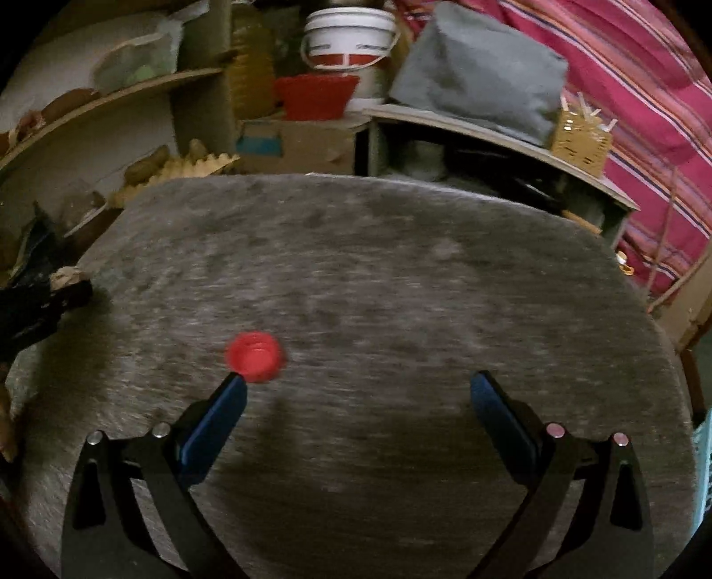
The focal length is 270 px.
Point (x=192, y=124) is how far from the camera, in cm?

I'd estimate 58.3 centimetres.

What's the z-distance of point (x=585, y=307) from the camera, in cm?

19.4 centimetres, roughly.

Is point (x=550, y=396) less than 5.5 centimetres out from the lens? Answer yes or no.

no

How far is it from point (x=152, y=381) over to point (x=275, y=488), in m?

approx 0.105 metres

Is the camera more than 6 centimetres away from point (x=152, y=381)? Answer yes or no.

yes

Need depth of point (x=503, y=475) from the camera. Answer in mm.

Somewhere near 106 millimetres.

